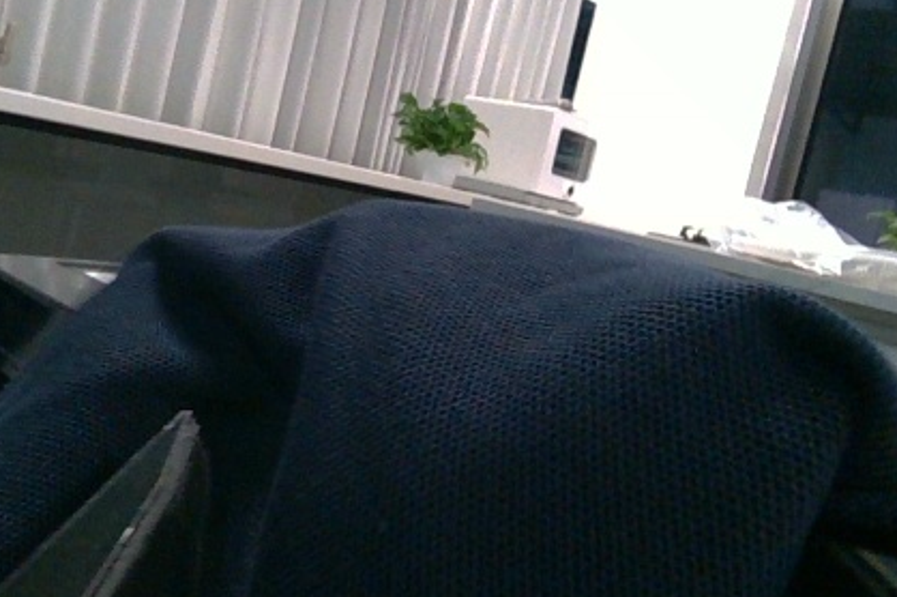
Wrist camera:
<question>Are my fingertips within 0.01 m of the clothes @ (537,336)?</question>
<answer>No</answer>
